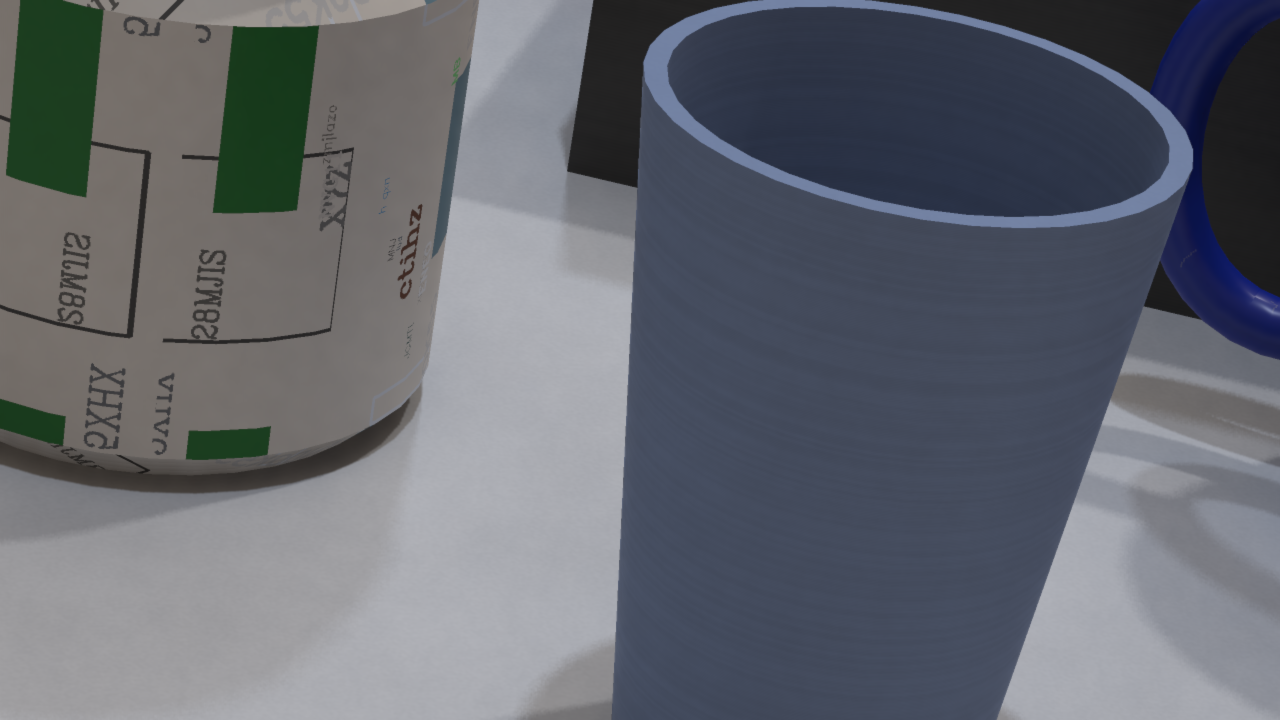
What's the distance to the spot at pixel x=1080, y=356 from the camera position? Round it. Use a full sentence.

The camera is separated from the spot at pixel x=1080, y=356 by 0.47 meters.

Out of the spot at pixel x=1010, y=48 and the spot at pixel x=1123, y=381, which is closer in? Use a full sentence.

For the spot at pixel x=1010, y=48 versus the spot at pixel x=1123, y=381, closer to the camera is the spot at pixel x=1010, y=48.

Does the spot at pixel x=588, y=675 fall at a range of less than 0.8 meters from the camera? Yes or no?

yes

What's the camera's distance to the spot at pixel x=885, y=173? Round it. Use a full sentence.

Looking through the camera, the spot at pixel x=885, y=173 is about 0.52 meters away.

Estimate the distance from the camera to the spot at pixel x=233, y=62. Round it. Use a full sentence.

The spot at pixel x=233, y=62 is at a depth of 0.54 meters.

